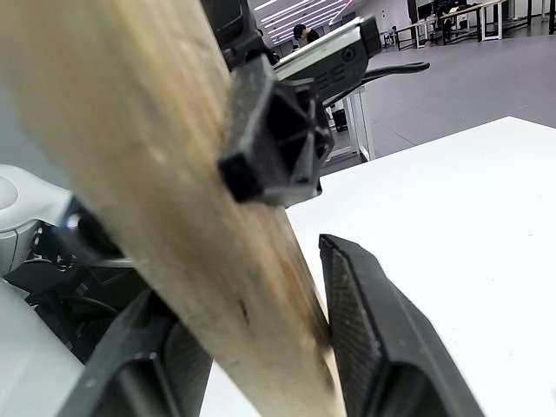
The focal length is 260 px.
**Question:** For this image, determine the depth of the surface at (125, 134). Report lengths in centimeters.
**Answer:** 6.5 centimeters

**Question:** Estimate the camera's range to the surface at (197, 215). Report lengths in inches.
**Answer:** 2.6 inches

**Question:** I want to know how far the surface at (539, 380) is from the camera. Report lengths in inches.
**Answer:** 8.6 inches

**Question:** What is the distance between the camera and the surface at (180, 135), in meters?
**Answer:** 0.063 meters

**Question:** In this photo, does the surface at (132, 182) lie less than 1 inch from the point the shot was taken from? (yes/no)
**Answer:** No

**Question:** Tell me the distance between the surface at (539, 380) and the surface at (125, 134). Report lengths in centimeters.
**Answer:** 34.0 centimeters

